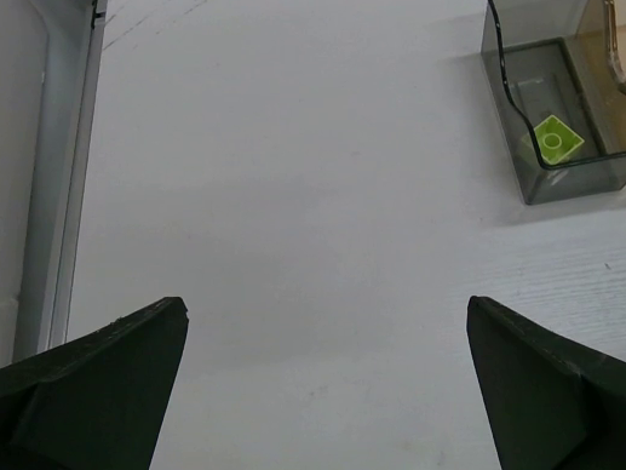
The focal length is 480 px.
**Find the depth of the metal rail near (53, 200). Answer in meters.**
about 0.516m

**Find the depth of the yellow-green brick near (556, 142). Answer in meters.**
about 0.344m

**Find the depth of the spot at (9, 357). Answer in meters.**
about 0.444m

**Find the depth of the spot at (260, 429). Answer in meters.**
about 0.329m

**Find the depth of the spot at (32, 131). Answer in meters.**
about 0.545m

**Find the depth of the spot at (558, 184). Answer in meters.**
about 0.315m

